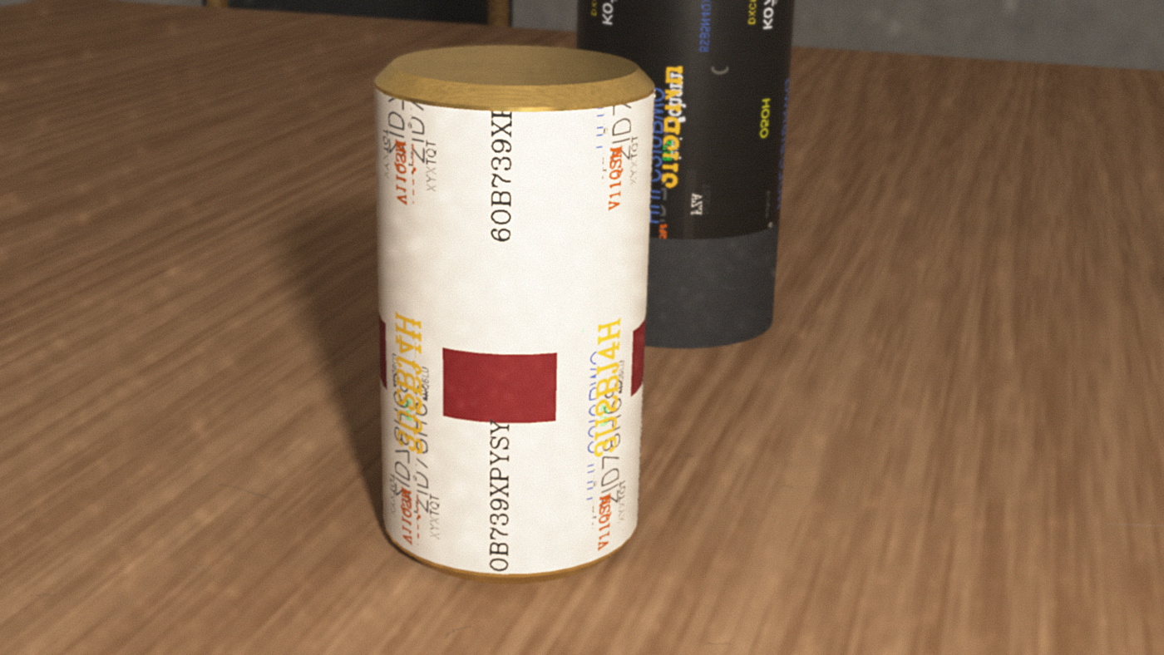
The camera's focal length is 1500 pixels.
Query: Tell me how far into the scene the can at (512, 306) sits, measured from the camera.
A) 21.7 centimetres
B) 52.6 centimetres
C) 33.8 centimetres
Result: C
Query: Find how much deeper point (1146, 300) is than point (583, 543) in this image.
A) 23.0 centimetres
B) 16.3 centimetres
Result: A
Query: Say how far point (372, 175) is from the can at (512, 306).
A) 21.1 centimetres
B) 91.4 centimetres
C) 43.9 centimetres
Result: C
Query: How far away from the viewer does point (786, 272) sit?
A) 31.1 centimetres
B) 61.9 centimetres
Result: B
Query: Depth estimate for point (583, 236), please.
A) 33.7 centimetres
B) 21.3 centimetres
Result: A
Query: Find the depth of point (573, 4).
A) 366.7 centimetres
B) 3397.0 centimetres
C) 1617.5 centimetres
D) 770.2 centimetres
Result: A
